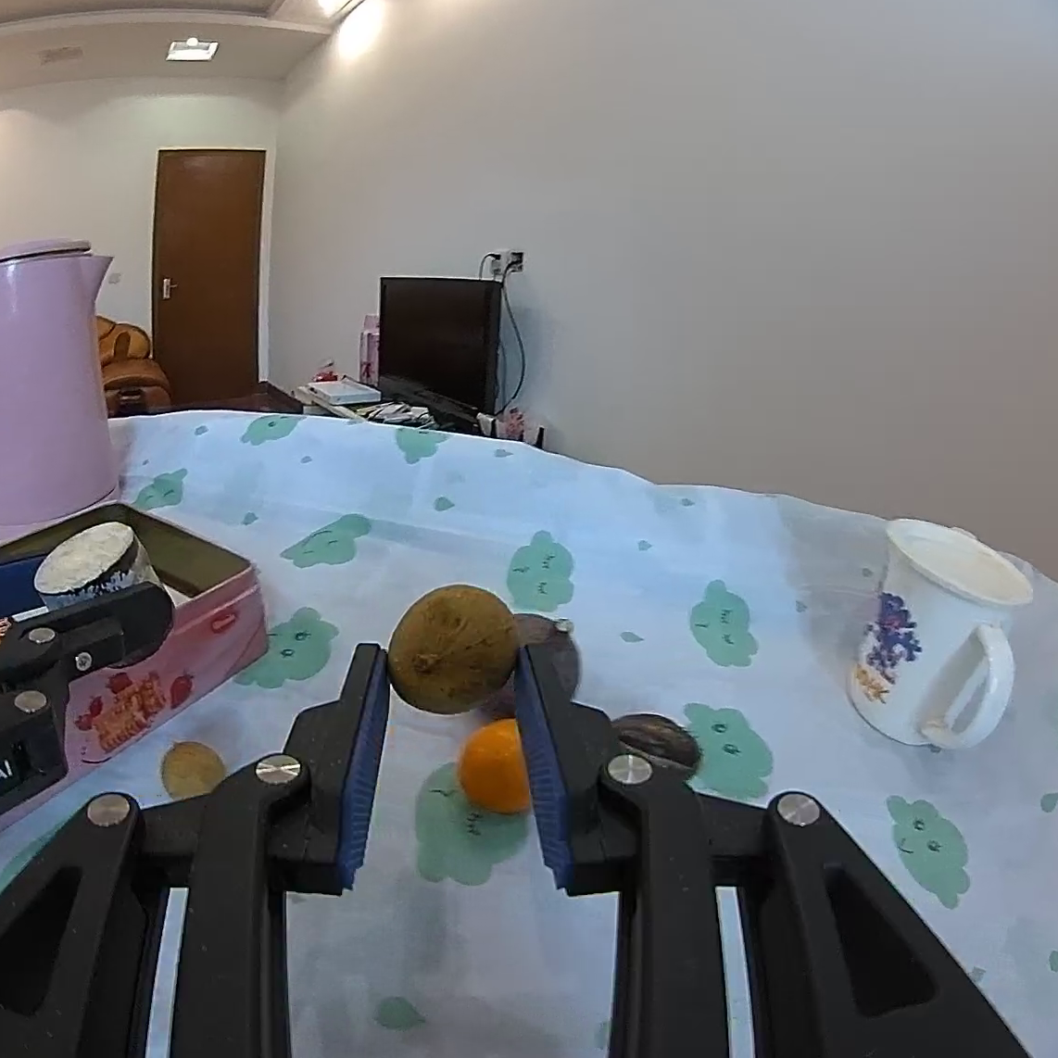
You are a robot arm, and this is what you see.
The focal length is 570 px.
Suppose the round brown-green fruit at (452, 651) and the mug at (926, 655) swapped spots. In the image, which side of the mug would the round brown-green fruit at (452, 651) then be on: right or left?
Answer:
right
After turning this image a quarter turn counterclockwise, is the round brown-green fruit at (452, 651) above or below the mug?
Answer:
below
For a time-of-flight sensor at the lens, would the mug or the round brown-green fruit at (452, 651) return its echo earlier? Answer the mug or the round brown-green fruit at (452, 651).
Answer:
the round brown-green fruit
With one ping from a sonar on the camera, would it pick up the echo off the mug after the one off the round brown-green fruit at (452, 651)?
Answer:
yes
